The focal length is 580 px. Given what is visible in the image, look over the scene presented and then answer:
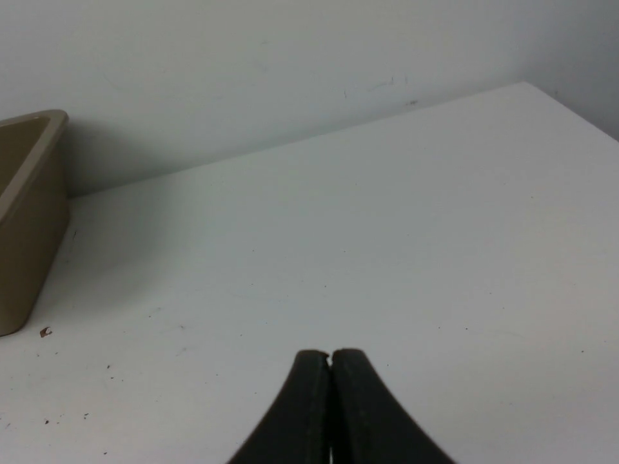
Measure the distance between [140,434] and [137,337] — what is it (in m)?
0.081

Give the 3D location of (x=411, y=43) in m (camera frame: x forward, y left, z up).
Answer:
(0.557, -0.096, 0.178)

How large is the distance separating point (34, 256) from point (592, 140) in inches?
17.34

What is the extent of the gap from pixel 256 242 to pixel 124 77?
210 millimetres

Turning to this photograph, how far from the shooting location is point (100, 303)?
1.380ft

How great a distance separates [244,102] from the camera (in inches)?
22.04

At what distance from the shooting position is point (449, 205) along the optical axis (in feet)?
1.435

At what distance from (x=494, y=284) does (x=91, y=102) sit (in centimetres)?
38.9

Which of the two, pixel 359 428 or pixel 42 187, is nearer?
pixel 359 428

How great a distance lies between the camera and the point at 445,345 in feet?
1.071

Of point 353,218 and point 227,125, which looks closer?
point 353,218

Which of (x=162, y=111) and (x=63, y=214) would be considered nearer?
(x=63, y=214)

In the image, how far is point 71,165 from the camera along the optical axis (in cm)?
56.5

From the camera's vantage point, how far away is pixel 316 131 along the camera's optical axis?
23.19 inches

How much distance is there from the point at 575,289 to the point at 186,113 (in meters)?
0.375

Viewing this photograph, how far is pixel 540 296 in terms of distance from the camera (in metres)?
0.343

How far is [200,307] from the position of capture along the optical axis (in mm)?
396

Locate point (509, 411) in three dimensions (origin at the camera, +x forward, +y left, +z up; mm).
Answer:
(284, -97, -87)

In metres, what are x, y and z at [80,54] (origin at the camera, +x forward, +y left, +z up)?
(0.513, 0.198, 0.154)

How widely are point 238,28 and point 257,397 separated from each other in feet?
1.117

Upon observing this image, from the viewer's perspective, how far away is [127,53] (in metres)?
0.519

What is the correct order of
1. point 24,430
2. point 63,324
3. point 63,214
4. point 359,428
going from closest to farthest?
point 359,428, point 24,430, point 63,324, point 63,214

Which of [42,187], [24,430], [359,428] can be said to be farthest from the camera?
[42,187]
